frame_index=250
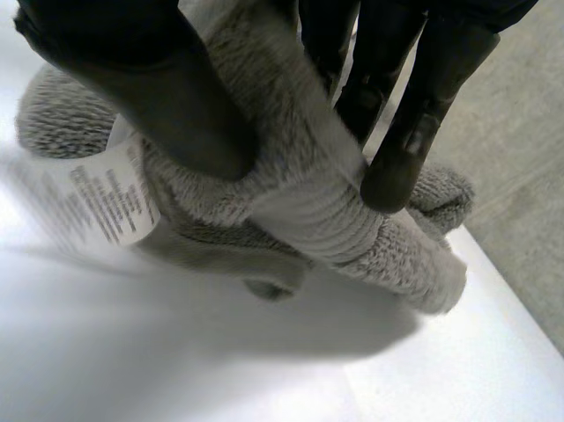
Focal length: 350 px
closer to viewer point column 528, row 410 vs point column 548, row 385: Point column 528, row 410.
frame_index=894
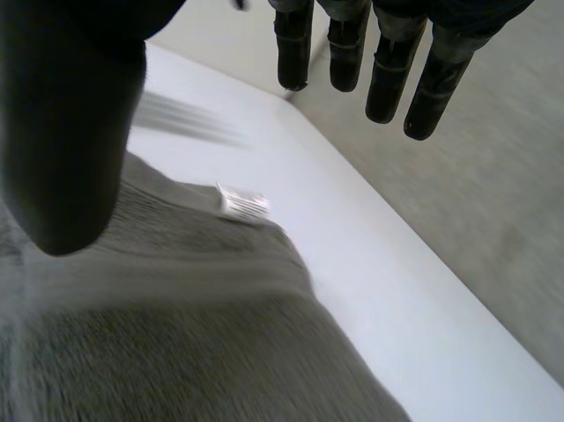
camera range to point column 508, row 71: 22.5 inches.
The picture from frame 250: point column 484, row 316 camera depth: 18.7 inches.
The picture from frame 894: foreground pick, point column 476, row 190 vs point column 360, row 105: Point column 476, row 190.
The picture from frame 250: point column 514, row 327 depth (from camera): 19.9 inches.
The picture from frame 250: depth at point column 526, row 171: 24.1 inches.
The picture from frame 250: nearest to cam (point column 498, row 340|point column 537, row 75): Point column 498, row 340.
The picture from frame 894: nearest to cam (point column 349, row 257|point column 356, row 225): Point column 349, row 257.
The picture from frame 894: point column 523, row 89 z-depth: 21.9 inches.
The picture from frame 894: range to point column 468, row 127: 24.0 inches.
